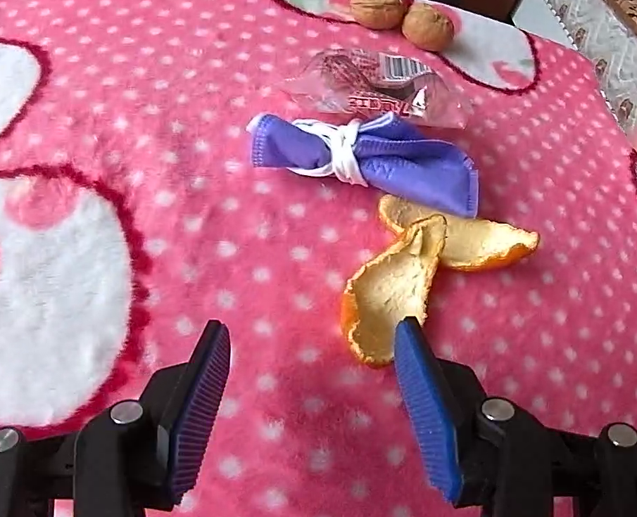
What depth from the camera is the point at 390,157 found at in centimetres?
17.9

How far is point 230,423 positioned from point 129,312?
5.3 cm

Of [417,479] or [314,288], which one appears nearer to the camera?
[417,479]

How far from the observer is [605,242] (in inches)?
8.75

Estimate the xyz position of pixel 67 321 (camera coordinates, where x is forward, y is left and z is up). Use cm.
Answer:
(13.7, 9.0, -2.5)

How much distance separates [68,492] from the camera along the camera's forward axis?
64mm

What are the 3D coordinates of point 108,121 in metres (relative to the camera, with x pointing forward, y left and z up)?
(0.184, 0.102, 0.064)

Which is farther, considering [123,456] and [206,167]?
[206,167]

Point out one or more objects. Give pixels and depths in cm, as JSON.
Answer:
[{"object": "orange peel", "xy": [411, 265], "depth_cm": 17.1}, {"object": "knotted cloth", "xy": [376, 163], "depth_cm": 17.6}, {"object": "wrapper", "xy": [383, 89], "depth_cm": 18.6}, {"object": "table", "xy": [38, 110], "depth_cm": 17.7}]

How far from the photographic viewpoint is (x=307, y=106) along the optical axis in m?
0.211

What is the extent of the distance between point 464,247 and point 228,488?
0.432 ft

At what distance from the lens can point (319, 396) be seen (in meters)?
0.147

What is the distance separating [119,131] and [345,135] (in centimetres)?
10.6

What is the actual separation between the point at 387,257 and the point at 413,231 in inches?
0.58

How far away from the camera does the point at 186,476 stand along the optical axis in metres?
0.075

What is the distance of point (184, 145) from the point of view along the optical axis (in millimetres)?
186

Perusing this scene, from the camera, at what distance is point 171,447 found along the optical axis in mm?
72

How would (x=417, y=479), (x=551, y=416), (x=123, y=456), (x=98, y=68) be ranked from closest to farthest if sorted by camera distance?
(x=123, y=456) → (x=417, y=479) → (x=551, y=416) → (x=98, y=68)
